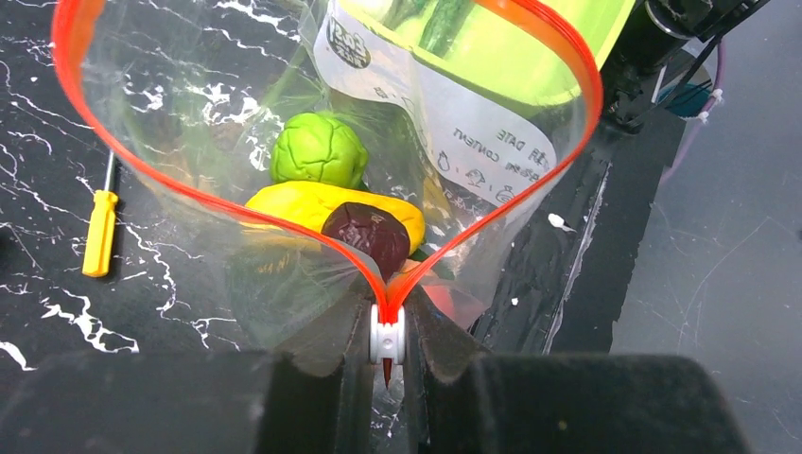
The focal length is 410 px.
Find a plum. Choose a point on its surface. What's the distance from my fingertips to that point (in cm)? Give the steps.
Where the fingertips would meet: pixel (387, 279), depth: about 14.9 cm
Plum: pixel (360, 224), depth: about 22.7 cm
Forward = object depth - fingertip depth = 22.7 - 14.9 = 7.8 cm
Right of the fingertips: about -1.6 cm
Down from the fingertips: about -2.1 cm
Straight-line distance = sqrt(forward^2 + right^2 + down^2) = sqrt(7.8^2 + (-1.6)^2 + (-2.1)^2) = 8.2 cm
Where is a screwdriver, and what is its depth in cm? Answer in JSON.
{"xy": [101, 221], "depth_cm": 31.6}
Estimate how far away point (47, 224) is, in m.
0.325
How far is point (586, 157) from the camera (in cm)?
41.6
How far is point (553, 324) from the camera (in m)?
0.363
